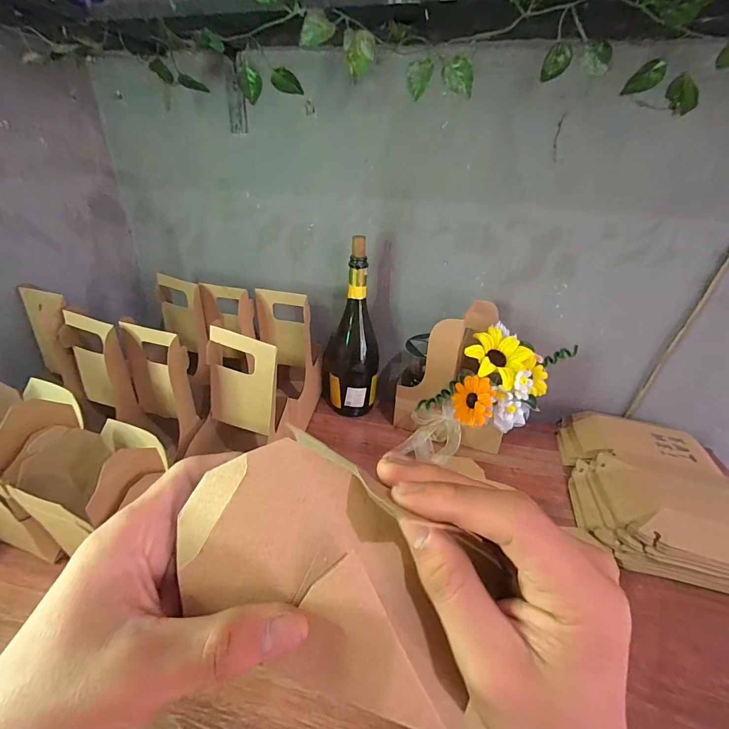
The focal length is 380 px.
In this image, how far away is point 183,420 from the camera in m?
0.46

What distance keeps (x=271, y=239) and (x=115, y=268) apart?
0.31 meters

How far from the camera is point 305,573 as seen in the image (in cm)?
15.5

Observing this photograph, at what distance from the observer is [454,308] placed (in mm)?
667

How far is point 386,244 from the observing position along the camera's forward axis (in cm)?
64.6

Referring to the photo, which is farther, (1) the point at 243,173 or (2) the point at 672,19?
(1) the point at 243,173

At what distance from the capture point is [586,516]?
0.51m

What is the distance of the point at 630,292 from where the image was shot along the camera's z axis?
60.1 centimetres

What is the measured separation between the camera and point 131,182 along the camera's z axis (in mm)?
685

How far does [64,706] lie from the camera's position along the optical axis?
11.6 centimetres

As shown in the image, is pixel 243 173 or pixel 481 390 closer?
pixel 481 390

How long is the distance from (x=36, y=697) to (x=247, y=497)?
0.272 feet

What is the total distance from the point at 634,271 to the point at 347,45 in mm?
515

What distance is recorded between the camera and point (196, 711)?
323mm

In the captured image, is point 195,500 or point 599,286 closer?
point 195,500

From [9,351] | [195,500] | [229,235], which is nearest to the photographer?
[195,500]

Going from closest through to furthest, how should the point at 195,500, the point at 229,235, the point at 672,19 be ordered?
the point at 195,500, the point at 672,19, the point at 229,235

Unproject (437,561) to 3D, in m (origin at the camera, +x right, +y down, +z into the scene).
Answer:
(0.028, 0.076, 0.146)

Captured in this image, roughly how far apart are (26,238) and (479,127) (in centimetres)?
68.1

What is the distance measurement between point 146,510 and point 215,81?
66.7cm

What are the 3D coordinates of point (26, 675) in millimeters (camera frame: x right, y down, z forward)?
(-109, 101, 123)

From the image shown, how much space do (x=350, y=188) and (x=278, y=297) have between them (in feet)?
0.69

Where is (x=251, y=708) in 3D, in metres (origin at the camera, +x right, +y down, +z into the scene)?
(-0.097, 0.296, 0.328)
